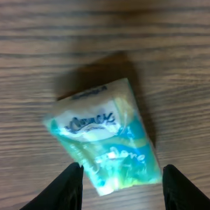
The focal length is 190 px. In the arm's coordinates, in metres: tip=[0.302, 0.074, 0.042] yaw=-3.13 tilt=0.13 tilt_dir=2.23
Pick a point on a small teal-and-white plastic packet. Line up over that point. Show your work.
Small teal-and-white plastic packet: at (107, 137)
Spot straight below the gripper: (124, 144)
Gap right in the picture ≈ -0.011 m
Gap up in the picture ≈ 0.006 m
Picture right, in the arm's axes = (cos(yaw), sin(yaw)) = (cos(-3.13), sin(-3.13)) = (-1.000, -0.012)
Picture up, in the arm's axes = (-sin(yaw), cos(yaw)) = (0.012, -1.000)
Move = gap right · picture right + gap up · picture up = -0.011 · (-1.000, -0.012) + 0.006 · (0.012, -1.000) = (0.011, -0.006) m
Goal = tip + move = (0.302, 0.074) + (0.011, -0.006) = (0.313, 0.068) m
Length of the move = √(0.011² + (-0.006)²) = 0.013 m
Lined up before the move (within 0.02 m)? 0.013 < 0.02, so yes
